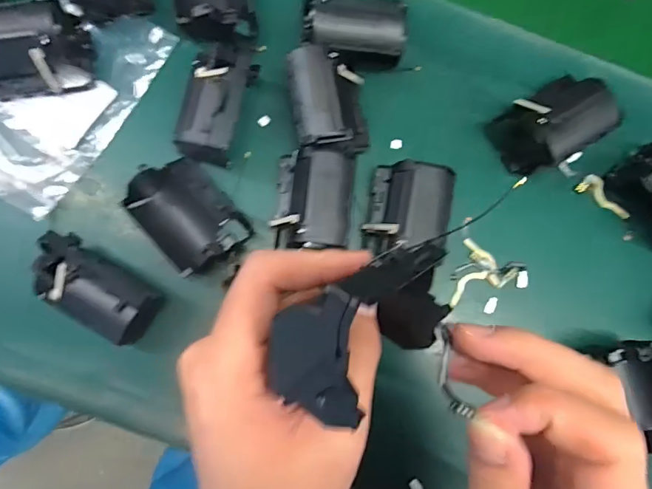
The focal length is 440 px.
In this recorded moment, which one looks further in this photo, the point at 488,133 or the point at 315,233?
the point at 488,133

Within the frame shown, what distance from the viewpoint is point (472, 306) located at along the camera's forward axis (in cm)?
30.9

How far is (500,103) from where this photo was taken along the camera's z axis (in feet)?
1.060

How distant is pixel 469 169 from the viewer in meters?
0.325

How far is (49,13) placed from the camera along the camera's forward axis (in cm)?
26.7

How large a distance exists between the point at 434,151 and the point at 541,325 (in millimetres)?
153

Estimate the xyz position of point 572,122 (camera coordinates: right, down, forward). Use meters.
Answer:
(0.159, -0.078, 0.284)

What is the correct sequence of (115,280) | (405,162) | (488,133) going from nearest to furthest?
(115,280), (405,162), (488,133)

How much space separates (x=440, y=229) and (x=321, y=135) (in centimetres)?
9.6

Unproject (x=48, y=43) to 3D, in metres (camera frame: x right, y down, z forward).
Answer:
(-0.171, -0.124, 0.271)

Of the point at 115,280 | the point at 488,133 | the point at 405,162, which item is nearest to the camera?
the point at 115,280

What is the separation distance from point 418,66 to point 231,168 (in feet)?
0.509

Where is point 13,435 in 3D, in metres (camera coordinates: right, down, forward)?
(-0.355, 0.218, 0.500)

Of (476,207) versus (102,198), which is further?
(476,207)

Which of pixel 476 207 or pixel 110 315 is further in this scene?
pixel 476 207

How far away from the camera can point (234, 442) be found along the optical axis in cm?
15.5

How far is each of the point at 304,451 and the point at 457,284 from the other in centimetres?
18.6

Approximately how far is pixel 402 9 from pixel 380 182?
114 mm

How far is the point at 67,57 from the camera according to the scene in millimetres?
282

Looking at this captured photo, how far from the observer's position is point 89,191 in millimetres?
299

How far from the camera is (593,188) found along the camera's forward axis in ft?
1.062

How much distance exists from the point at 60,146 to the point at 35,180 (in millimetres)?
28

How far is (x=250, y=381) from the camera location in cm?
15.2
